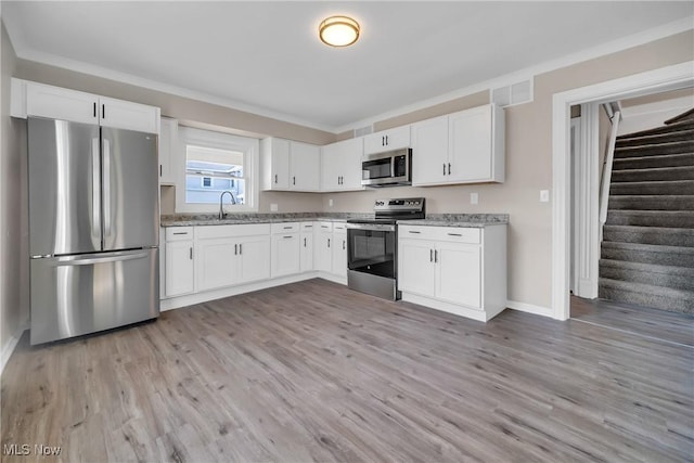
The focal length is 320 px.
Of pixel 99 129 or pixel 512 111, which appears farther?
pixel 512 111

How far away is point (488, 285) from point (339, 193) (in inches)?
118

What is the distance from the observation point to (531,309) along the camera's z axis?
3.24 metres

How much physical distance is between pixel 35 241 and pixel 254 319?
1815mm

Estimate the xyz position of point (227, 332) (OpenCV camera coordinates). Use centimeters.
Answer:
(-106, 89, 279)

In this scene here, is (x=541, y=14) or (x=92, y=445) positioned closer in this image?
(x=92, y=445)

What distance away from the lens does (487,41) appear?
266cm

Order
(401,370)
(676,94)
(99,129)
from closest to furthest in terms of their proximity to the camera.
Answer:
1. (401,370)
2. (99,129)
3. (676,94)

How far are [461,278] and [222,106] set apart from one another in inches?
140

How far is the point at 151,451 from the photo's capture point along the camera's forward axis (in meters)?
1.40

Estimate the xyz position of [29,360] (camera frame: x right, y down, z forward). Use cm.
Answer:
(-227, 92, 226)

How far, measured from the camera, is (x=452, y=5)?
7.22ft

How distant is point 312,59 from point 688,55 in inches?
118

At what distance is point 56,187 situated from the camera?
2.48 meters

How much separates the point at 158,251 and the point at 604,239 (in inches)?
213

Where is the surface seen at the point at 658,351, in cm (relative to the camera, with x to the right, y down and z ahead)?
(233, 90, 236)

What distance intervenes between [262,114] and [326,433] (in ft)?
13.5

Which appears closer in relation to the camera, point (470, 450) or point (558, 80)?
point (470, 450)

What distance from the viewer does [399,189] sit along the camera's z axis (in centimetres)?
443

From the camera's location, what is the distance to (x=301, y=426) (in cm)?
157

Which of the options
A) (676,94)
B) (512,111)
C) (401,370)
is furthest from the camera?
(676,94)

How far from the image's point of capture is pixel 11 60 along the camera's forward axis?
8.37ft

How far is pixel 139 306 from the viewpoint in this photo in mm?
2904
